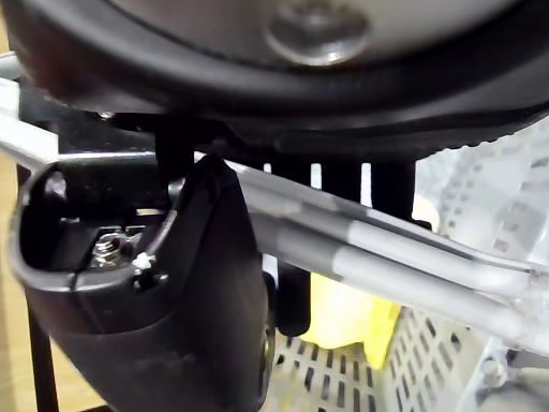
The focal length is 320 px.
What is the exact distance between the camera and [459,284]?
7.6cm

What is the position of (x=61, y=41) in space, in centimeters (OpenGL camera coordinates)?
(-3.3, 2.5, -5.1)

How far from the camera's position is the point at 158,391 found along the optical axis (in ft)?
0.199

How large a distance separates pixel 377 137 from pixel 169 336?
5.2 centimetres

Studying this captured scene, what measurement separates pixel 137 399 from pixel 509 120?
88 millimetres

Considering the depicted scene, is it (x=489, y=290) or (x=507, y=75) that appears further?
(x=489, y=290)

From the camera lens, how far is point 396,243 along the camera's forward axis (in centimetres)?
7.8

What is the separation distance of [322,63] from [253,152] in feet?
0.097

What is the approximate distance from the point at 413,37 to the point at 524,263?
2.55 inches

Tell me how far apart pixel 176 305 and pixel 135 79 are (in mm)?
36

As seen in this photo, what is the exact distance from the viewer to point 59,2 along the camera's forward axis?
1.90 inches

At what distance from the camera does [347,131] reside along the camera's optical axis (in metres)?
0.060

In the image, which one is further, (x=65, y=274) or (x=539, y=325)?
(x=539, y=325)

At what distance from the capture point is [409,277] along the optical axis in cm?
7.7

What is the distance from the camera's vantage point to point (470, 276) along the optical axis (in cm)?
7.6

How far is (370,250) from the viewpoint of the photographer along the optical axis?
0.079 metres

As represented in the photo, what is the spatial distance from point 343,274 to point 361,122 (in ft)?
0.127

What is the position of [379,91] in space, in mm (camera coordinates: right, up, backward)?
(17, 18, -52)

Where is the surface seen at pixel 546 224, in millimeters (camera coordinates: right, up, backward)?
(127, -9, -144)

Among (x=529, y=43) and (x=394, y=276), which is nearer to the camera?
(x=529, y=43)

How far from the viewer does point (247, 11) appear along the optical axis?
4.5 centimetres
